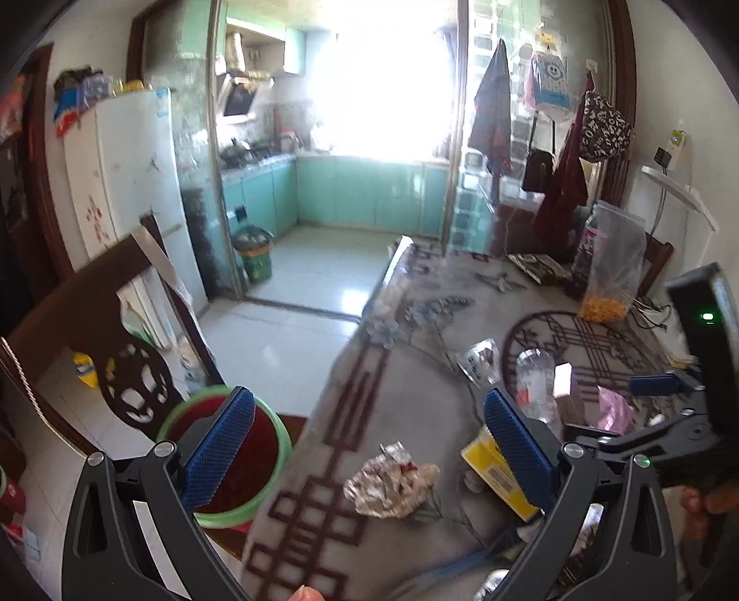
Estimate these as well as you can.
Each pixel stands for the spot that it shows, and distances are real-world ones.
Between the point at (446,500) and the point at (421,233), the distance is 2.5 m.
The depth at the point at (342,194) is 2.6 m.
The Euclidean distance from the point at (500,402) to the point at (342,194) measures 2.8 m.
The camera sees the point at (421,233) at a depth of 2.5 m.
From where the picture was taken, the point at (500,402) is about 0.1 m away.
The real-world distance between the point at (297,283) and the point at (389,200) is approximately 1.3 m.
